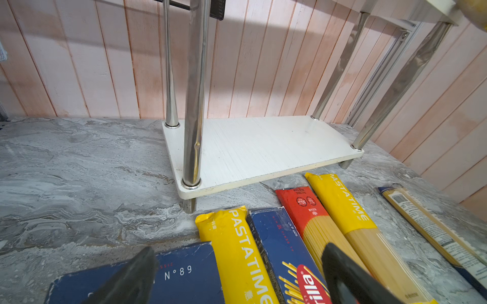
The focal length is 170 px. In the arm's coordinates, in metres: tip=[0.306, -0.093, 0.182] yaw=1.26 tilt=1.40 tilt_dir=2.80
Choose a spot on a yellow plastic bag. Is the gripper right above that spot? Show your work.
Yellow plastic bag: at (224, 228)
Spot straight below the gripper: below the picture
Gap right in the picture ≈ 0.006 m
Gap up in the picture ≈ 0.101 m
Picture right, in the arm's axes = (cos(yaw), sin(yaw)) = (cos(1.26), sin(1.26)) = (0.306, 0.952)
Picture up, in the arm's axes = (-sin(yaw), cos(yaw)) = (-0.952, 0.306)
Move = gap right × picture right + gap up × picture up = 0.006 × (0.306, 0.952) + 0.101 × (-0.952, 0.306) = (-0.094, 0.037) m
Goal = tip + move = (0.306, -0.093) + (-0.094, 0.037) = (0.212, -0.056) m
Length of the move = √((-0.094)² + 0.037²) = 0.101 m
Lined up (within 0.02 m)? 0.101 ≥ 0.02, so no
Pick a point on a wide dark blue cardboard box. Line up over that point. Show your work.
Wide dark blue cardboard box: at (296, 278)
Spot straight below the gripper: below the picture
Gap right in the picture ≈ 0.102 m
Gap up in the picture ≈ 0.042 m
Picture right, in the arm's axes = (cos(yaw), sin(yaw)) = (cos(1.26), sin(1.26)) = (0.306, 0.952)
Picture up, in the arm's axes = (-sin(yaw), cos(yaw)) = (-0.952, 0.306)
Move = gap right × picture right + gap up × picture up = 0.102 × (0.306, 0.952) + 0.042 × (-0.952, 0.306) = (-0.009, 0.110) m
Goal = tip + move = (0.306, -0.093) + (-0.009, 0.110) = (0.297, 0.017) m
Length of the move = √((-0.009)² + 0.110²) = 0.110 m
Already lined up (within 0.02 m)? 0.110 ≥ 0.02, so no
